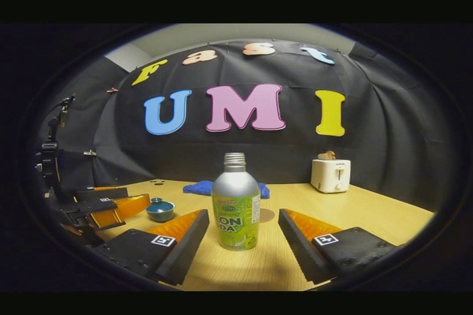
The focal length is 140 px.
### Am I right that the bottle is wider than 4 cm? Return JSON.
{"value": true}

### I'd like to know which is nearer the camera: the bottle or the towel. Return JSON.
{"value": "bottle"}

